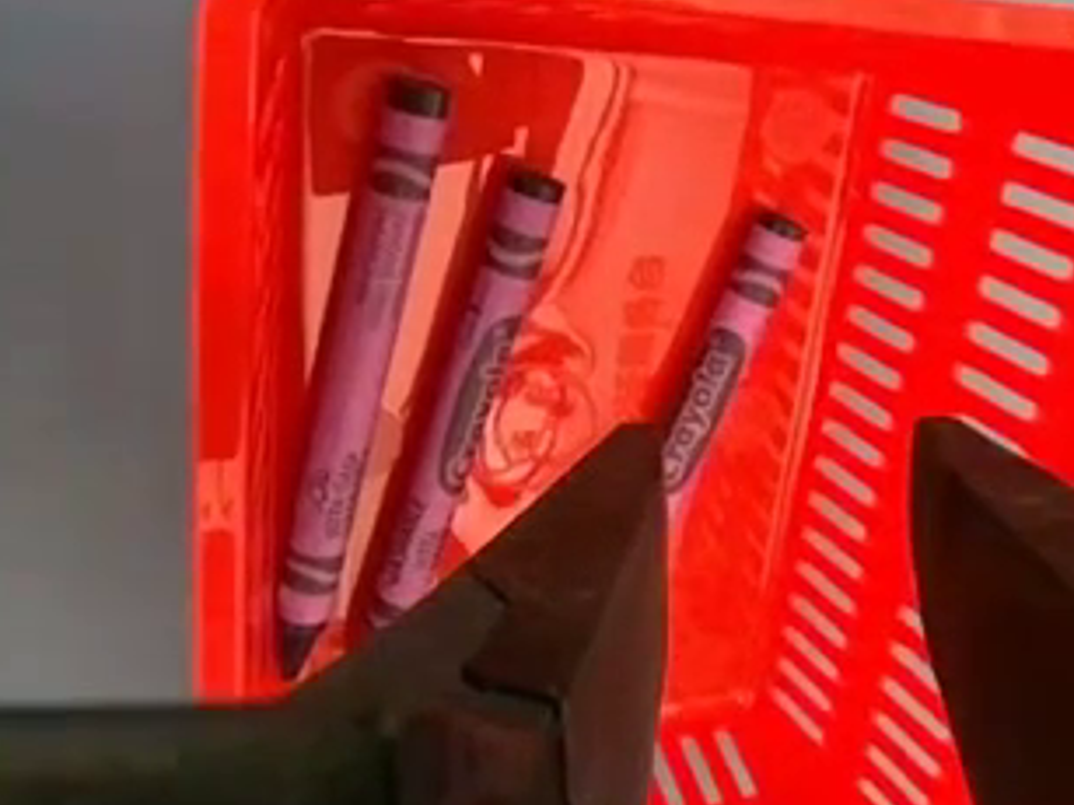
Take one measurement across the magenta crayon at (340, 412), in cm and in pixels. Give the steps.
Real size ~ 8.6 cm
Edge pixels: (283, 666), (417, 79)
Size in the image = sqrt((417 - 283)**2 + (666 - 79)**2) = 602 px
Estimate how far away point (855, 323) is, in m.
0.19
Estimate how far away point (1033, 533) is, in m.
0.08
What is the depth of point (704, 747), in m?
0.21
